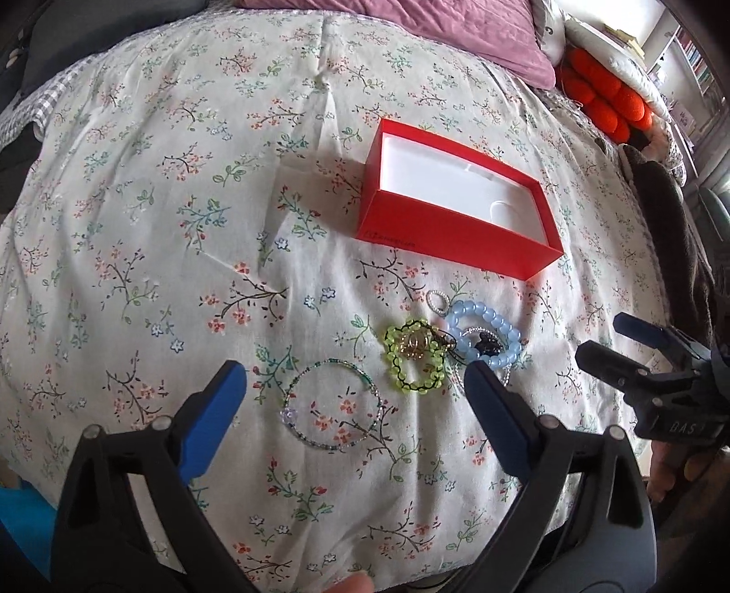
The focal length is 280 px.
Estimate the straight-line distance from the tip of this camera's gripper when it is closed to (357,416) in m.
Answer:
0.065

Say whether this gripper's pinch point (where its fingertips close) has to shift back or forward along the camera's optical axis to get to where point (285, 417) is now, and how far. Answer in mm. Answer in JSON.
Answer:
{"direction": "forward", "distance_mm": 28}

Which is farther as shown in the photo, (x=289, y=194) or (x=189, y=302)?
(x=289, y=194)

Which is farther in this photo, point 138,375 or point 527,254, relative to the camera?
point 527,254

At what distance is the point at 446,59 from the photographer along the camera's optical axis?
34.1cm

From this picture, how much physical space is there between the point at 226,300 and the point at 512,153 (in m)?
0.397

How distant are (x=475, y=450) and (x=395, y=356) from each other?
101 mm

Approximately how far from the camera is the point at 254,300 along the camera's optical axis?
178 mm

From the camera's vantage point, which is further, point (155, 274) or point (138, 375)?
point (155, 274)

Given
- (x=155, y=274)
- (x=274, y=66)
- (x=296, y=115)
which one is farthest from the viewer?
(x=274, y=66)

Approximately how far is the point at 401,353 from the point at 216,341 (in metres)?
0.126

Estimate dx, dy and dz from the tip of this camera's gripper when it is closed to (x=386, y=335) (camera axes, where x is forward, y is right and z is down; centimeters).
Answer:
(6.4, 2.4, -0.1)

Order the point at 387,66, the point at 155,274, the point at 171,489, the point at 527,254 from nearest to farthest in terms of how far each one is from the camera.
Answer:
1. the point at 171,489
2. the point at 155,274
3. the point at 527,254
4. the point at 387,66

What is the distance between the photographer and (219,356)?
16.2cm

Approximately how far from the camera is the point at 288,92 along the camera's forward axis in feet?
0.851

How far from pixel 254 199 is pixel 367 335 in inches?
5.34

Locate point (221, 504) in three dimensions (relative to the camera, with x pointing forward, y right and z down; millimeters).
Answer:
(123, -83, 137)

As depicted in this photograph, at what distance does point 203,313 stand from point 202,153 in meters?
0.155

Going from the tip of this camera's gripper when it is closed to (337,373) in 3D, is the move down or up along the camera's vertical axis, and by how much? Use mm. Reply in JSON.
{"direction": "down", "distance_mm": 22}

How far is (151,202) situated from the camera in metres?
0.187

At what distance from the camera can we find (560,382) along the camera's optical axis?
204 millimetres

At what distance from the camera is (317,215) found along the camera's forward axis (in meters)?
0.215

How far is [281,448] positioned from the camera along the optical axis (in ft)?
0.491

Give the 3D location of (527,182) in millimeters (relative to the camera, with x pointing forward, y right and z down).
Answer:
(236, 182, -109)

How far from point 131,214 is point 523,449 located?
290 millimetres

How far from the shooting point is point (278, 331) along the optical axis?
17.7 cm

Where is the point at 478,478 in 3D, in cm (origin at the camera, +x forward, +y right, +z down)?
(16.2, 9.7, 14.6)
